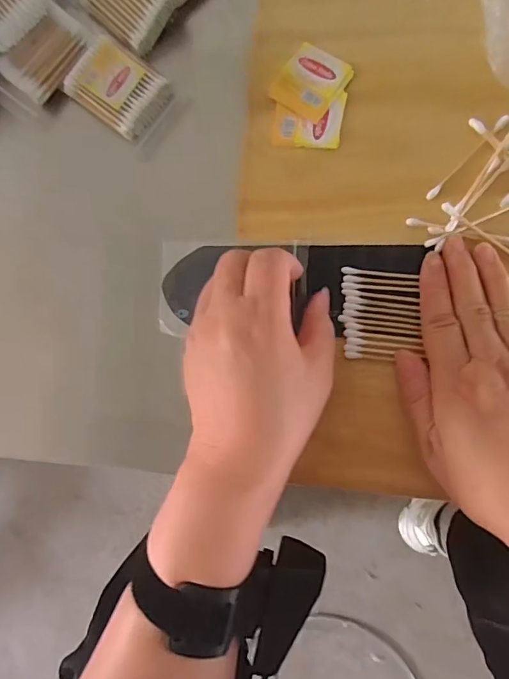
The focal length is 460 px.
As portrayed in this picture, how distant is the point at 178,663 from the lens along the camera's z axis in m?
0.231

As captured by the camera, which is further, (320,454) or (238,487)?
(320,454)

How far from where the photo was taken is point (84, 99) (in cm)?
37.6

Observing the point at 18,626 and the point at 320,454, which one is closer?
the point at 320,454

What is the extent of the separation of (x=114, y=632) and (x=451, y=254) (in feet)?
0.953

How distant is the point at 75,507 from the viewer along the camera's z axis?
86.0 cm

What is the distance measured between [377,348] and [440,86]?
178mm

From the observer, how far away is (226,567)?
0.230 meters

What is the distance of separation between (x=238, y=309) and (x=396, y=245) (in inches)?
4.83

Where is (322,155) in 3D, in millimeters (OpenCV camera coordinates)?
(46, -124, 311)

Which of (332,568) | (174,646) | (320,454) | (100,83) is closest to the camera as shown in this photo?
(174,646)

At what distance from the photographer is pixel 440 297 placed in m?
0.281

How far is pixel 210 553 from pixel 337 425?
11.4cm

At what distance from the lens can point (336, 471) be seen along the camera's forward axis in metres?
0.297

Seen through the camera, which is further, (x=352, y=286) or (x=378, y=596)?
(x=378, y=596)

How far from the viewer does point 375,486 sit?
298 mm

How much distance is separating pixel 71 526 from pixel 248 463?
766 millimetres

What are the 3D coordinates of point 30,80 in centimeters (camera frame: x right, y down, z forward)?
(-18.4, -21.3, 37.8)

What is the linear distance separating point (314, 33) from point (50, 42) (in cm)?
22.1

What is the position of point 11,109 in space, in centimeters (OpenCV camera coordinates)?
(-20.4, -19.3, 38.6)

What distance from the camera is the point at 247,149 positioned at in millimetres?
315

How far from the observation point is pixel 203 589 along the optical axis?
0.230 metres

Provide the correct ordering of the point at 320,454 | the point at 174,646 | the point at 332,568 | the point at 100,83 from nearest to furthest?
the point at 174,646
the point at 320,454
the point at 100,83
the point at 332,568
